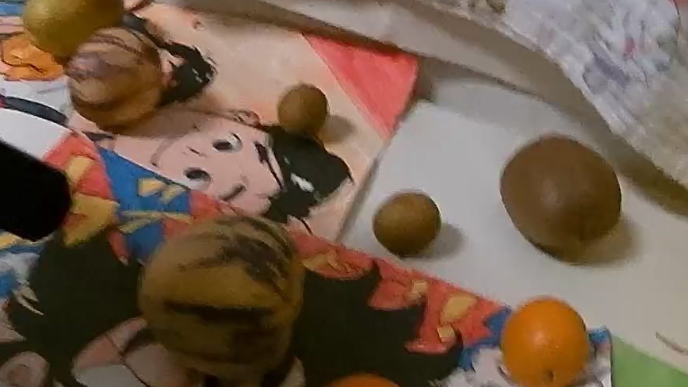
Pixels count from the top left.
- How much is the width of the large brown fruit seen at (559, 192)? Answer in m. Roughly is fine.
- 0.05 m
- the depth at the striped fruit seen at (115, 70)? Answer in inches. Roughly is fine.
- 10 in
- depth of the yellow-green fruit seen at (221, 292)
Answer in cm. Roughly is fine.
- 16 cm
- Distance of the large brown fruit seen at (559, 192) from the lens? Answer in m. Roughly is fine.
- 0.26 m
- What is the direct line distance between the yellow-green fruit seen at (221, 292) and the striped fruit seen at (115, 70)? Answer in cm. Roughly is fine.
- 15 cm
